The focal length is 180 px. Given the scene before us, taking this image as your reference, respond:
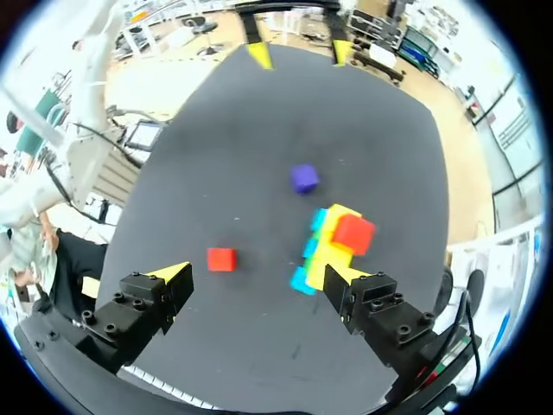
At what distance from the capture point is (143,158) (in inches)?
31.14

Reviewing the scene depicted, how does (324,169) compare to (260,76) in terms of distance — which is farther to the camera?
(260,76)

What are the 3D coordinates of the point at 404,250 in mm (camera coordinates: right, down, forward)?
(250, 87, 248)

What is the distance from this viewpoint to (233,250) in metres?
0.251

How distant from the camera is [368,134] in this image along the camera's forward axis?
1.029 ft

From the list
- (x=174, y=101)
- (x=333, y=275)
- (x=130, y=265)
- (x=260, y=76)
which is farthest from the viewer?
(x=174, y=101)

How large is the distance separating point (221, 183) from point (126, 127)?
1155 mm

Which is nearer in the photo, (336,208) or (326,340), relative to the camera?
(336,208)

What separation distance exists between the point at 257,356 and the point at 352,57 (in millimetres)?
2567

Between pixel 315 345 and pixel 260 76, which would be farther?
pixel 260 76

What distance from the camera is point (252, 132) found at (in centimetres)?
31.4

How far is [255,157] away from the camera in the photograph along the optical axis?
0.981ft

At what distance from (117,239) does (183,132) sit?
24.9 cm

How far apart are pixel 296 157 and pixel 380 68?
7.029 ft

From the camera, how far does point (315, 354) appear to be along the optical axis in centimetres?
20.5

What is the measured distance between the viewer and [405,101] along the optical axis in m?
0.353

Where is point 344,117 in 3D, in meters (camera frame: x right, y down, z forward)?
(0.165, -0.175, 0.325)

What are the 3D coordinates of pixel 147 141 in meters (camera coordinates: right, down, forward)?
(-0.640, -0.328, 0.807)

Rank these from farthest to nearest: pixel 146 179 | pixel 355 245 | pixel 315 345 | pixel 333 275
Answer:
pixel 146 179
pixel 315 345
pixel 355 245
pixel 333 275

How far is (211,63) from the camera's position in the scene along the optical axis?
59.75 inches

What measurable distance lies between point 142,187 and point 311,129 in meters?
0.337

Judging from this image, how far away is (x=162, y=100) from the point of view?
1.382 m

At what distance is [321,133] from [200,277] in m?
0.323
